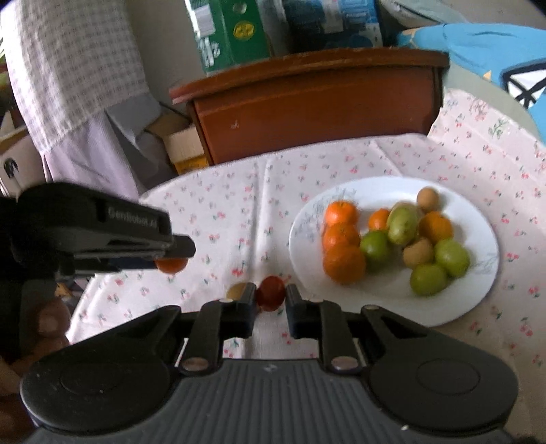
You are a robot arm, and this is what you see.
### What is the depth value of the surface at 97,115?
436 millimetres or so.

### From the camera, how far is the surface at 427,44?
Approximately 314 millimetres.

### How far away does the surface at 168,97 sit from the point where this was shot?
I'd estimate 730 millimetres.

